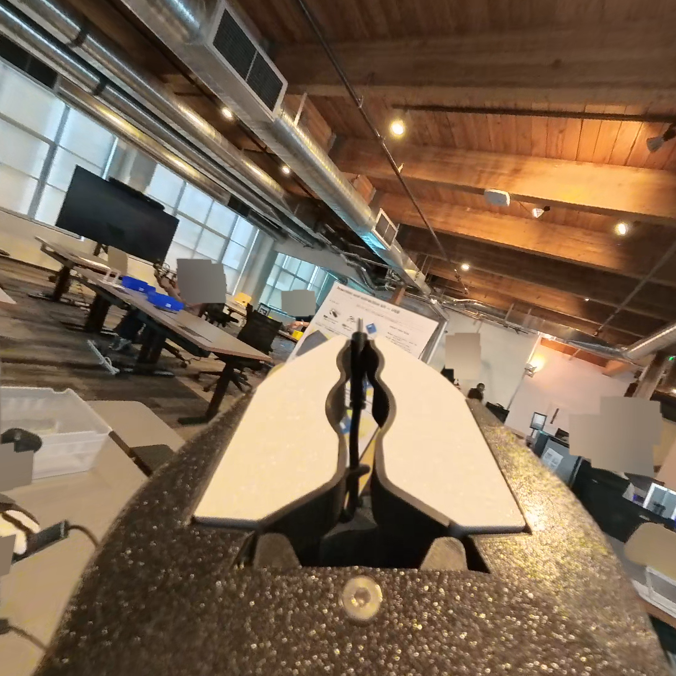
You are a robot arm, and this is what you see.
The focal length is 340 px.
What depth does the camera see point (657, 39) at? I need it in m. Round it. Looks like 1.8 m.
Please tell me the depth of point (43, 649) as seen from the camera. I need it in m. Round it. Somewhere near 0.4 m.
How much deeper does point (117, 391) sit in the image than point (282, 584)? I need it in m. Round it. Roughly 2.9 m farther from the camera.
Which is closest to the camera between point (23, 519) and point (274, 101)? Point (23, 519), by the look of it.
